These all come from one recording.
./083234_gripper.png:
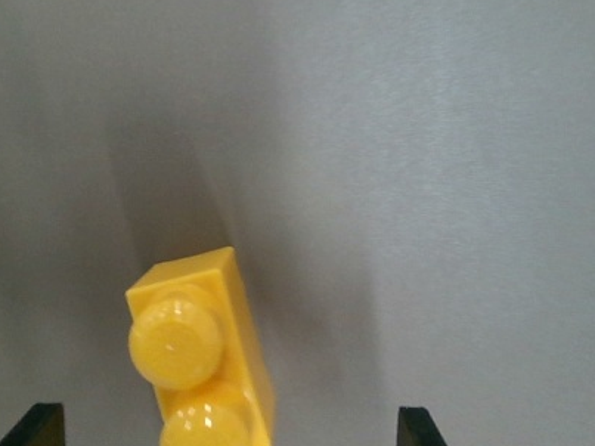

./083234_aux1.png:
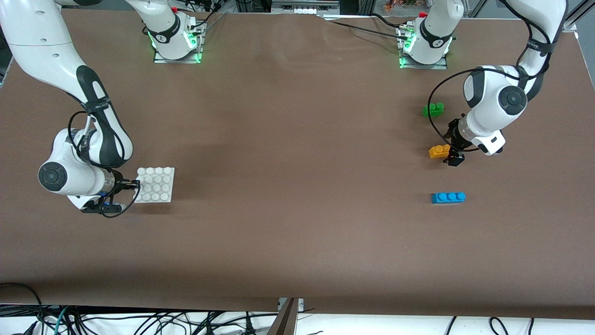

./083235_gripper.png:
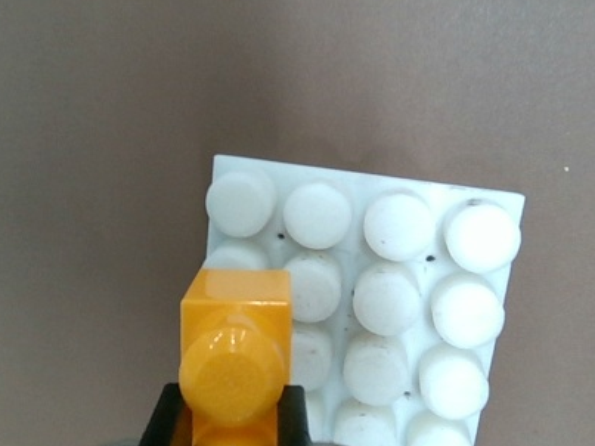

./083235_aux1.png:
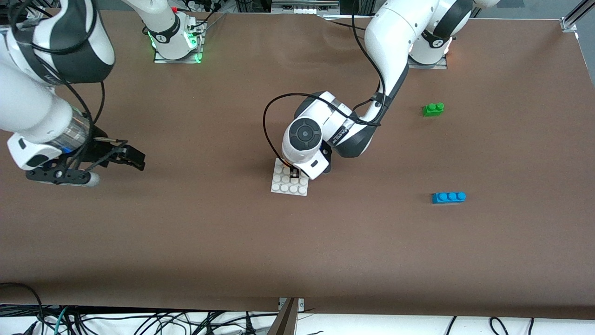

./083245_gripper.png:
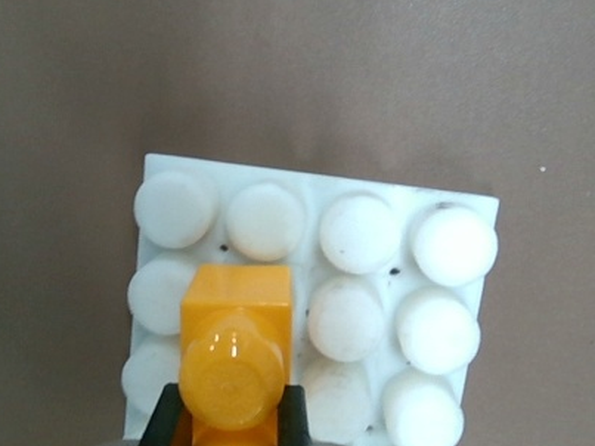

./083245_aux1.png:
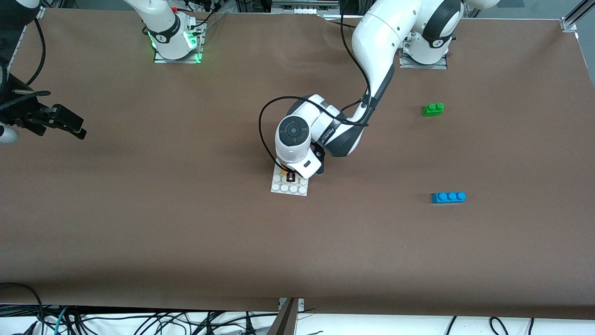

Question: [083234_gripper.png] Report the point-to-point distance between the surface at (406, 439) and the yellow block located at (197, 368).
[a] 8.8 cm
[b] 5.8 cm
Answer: [b] 5.8 cm

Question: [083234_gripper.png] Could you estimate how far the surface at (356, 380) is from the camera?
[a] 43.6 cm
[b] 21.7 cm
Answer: [b] 21.7 cm

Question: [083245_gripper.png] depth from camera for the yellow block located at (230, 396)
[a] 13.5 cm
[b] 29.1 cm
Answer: [a] 13.5 cm

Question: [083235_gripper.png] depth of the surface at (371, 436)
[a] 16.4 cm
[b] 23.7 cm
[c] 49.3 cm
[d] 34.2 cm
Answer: [b] 23.7 cm

